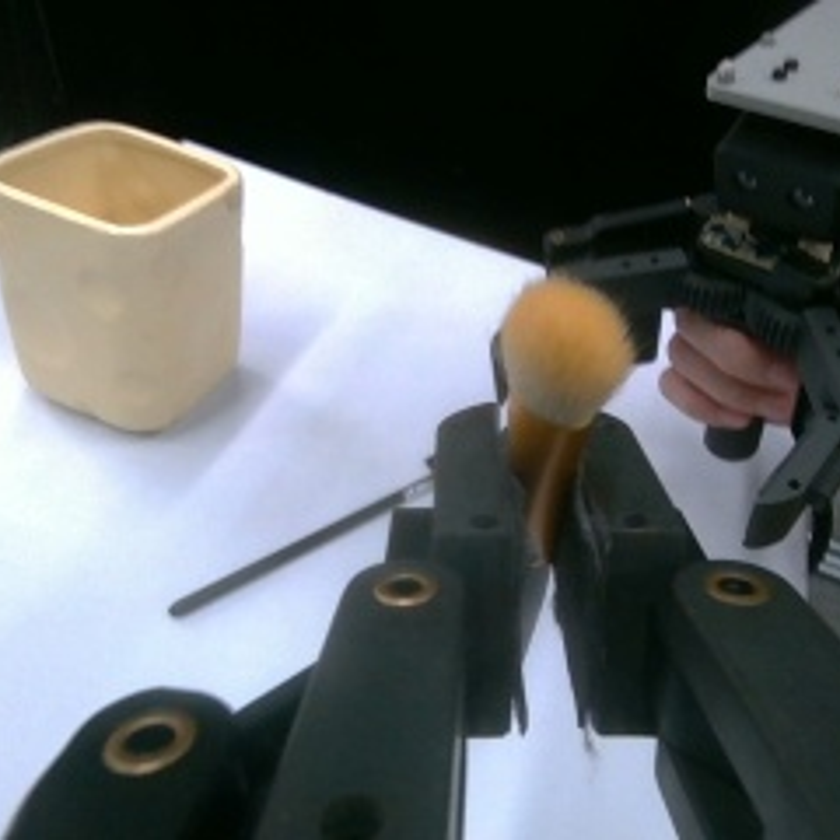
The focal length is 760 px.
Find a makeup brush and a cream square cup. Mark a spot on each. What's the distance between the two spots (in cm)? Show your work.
Makeup brush: pixel (565, 334), depth ~ 7.3 cm
Cream square cup: pixel (64, 183), depth ~ 33.8 cm
Offset across the image ~ 20.9 cm
Depth offset = 33.8 - 7.3 = 26.5 cm
Straight-line distance = sqrt(offset across the image**2 + depth offset**2) = sqrt(20.9**2 + 26.5**2) = 33.7 cm
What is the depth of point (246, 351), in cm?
41.7
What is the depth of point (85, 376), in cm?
32.8
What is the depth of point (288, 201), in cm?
55.4
